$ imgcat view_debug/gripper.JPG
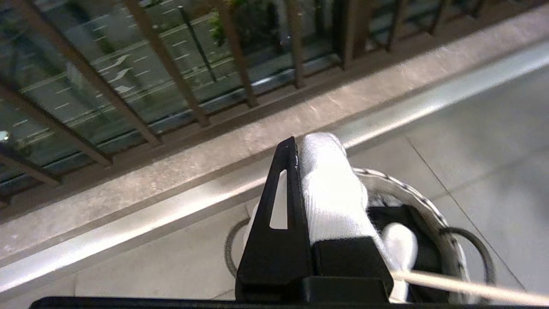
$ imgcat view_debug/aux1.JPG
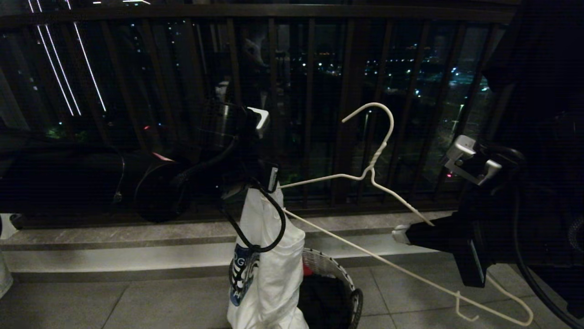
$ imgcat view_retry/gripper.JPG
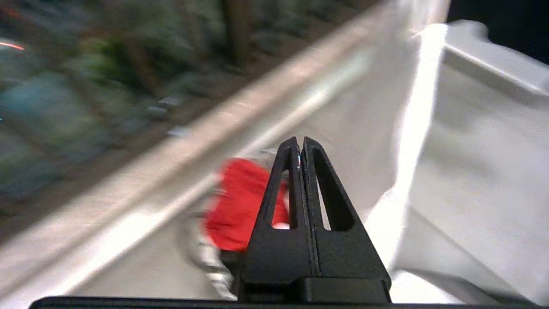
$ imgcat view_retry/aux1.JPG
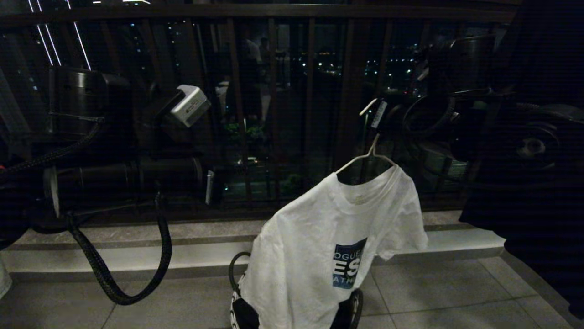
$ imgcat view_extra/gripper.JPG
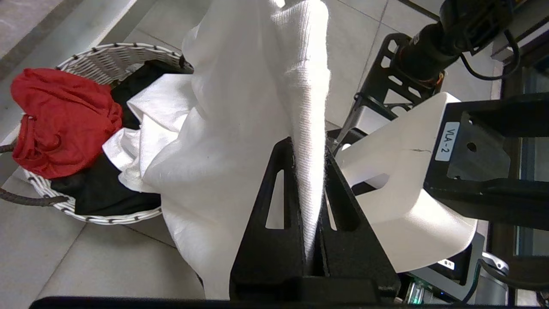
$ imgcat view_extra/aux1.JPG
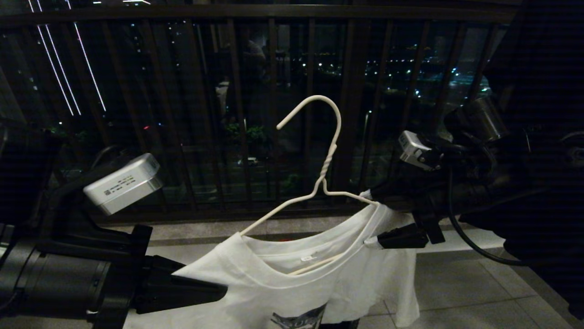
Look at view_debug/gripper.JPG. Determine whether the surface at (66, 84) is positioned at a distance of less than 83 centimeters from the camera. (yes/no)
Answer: yes
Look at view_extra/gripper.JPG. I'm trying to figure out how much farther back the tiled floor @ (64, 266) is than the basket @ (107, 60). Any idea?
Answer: 12.0 centimeters
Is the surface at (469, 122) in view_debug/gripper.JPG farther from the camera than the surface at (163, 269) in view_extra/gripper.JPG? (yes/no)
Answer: yes
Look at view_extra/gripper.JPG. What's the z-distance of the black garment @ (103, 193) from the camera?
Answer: 49.8 centimeters
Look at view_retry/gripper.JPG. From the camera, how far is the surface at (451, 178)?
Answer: 100.5 centimeters
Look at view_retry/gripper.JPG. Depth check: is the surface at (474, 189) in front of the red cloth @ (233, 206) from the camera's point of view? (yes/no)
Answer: no
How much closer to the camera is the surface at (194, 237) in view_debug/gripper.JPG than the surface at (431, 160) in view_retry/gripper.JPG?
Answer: 14.4 centimeters
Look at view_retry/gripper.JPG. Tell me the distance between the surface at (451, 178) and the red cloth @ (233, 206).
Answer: 83.9 centimeters
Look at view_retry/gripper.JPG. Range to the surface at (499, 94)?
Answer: 120.8 centimeters
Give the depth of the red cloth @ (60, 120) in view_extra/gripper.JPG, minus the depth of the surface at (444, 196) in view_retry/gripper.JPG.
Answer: -49.1 centimeters
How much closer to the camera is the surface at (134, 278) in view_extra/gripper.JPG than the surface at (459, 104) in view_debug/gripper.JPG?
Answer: 18.7 centimeters
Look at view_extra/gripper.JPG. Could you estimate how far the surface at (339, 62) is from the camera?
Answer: 113.5 centimeters
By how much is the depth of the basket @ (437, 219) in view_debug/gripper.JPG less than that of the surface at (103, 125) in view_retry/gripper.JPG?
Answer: 14.1 centimeters
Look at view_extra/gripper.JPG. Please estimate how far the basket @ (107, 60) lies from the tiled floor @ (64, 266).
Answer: 54.4 centimeters
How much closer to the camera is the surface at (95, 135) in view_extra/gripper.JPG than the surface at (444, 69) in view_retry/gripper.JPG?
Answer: 79.0 centimeters
